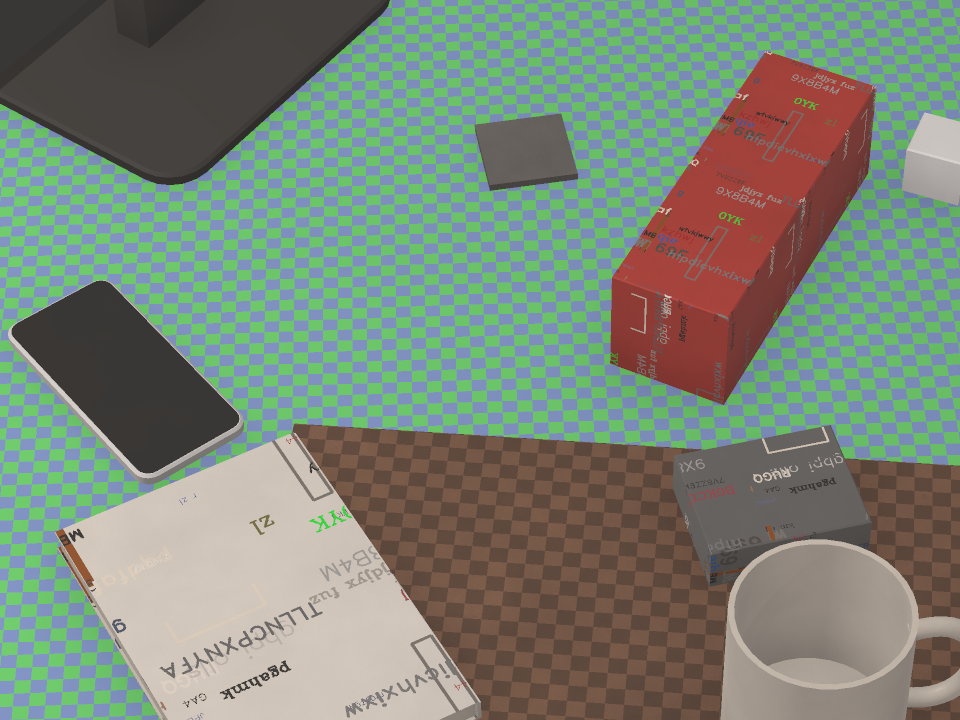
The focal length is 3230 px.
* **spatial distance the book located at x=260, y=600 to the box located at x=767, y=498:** 0.27 m.
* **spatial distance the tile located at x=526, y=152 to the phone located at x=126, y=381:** 0.28 m.
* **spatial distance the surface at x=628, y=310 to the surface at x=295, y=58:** 0.31 m.
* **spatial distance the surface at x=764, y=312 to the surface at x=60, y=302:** 0.39 m.
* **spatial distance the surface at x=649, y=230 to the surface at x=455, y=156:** 0.18 m.
